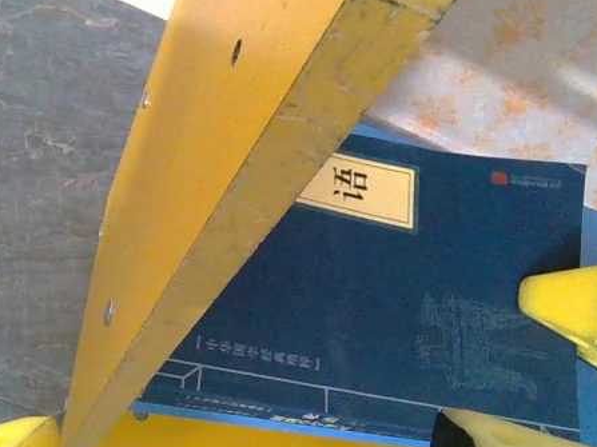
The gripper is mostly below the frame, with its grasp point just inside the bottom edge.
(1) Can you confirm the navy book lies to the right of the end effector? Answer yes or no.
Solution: Yes.
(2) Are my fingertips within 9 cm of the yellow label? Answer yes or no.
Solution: No.
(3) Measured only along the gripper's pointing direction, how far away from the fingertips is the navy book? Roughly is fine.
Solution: 11 cm.
